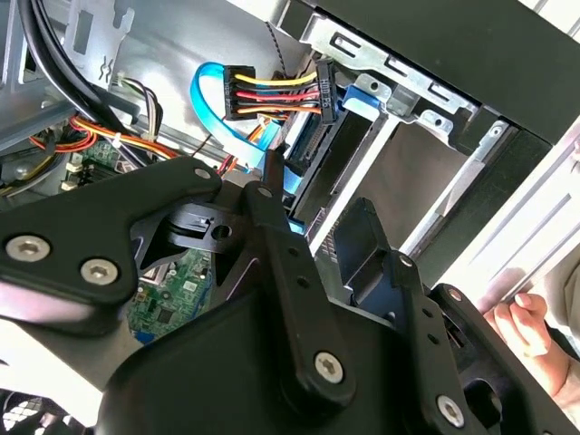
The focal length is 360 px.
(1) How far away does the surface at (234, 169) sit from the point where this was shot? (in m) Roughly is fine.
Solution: 0.28
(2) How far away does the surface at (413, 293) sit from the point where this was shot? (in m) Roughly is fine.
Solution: 0.10
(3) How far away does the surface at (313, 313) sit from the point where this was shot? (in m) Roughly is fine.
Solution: 0.07
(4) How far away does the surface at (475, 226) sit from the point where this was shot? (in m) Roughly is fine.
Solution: 0.18
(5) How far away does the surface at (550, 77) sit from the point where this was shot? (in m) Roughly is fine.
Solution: 0.14
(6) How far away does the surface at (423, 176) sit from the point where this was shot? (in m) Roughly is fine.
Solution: 0.23
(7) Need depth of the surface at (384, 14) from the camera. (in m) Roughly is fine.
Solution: 0.13
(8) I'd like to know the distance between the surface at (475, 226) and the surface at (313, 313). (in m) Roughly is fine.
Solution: 0.14
